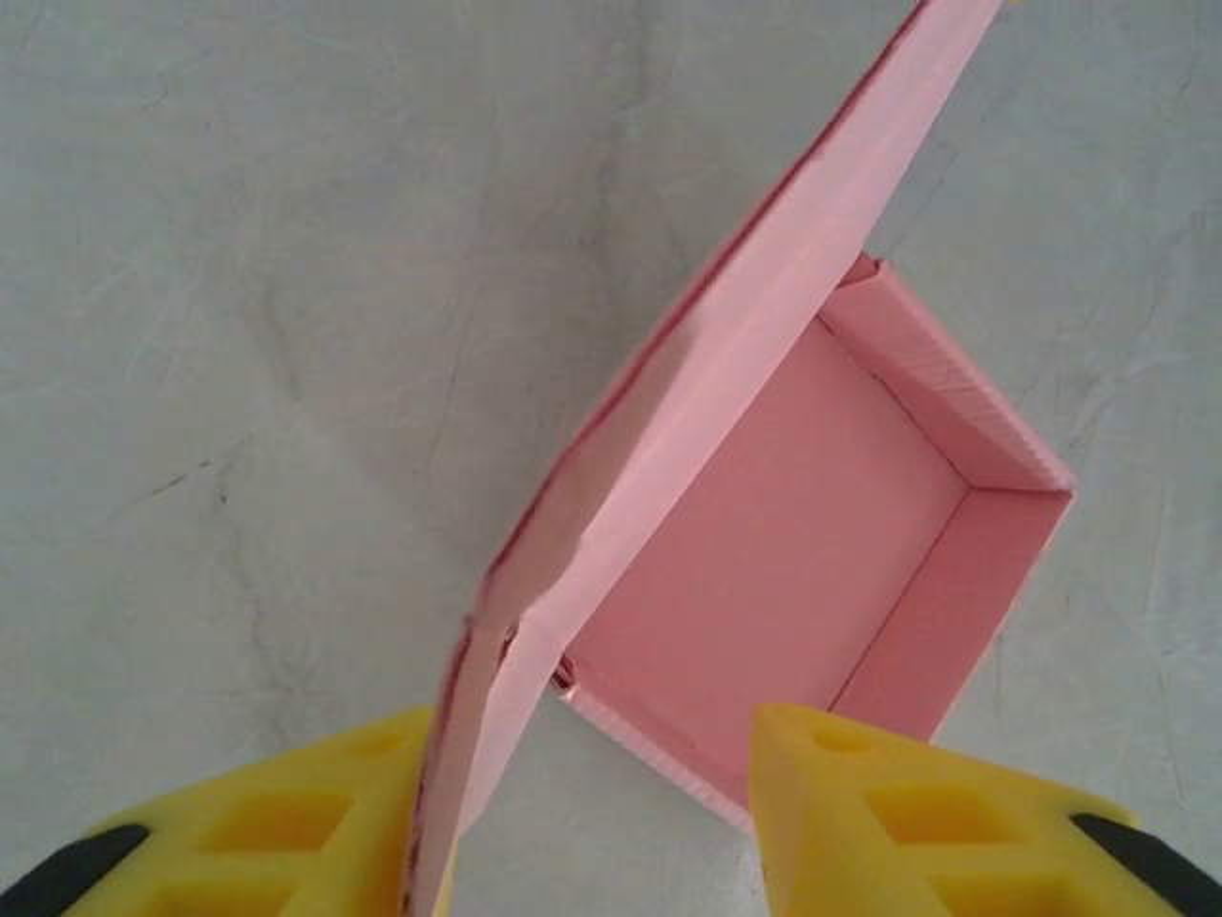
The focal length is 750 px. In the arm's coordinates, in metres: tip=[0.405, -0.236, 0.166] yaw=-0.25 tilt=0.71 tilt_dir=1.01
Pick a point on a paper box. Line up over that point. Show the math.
Paper box: at (799, 511)
Spot straight below the gripper: (483, 675)
Error right in the picture ~ 0.105 m
Error up in the picture ~ 0.054 m
Picture right, in the arm's axes = (cos(yaw), sin(yaw)) = (cos(-0.25), sin(-0.25)) = (0.969, -0.247)
Picture up, in the arm's axes = (-sin(yaw), cos(yaw)) = (0.247, 0.969)
Move = error right * picture right + error up * picture up = 0.105 * (0.969, -0.247) + 0.054 * (0.247, 0.969) = (0.115, 0.026) m
New position = tip + move = (0.405, -0.236) + (0.115, 0.026) = (0.520, -0.210) m
Distance to move = sqrt(0.115**2 + 0.026**2) = 0.118 m
Lined up before moving (within 0.02 m)? 0.118 >= 0.02, so no
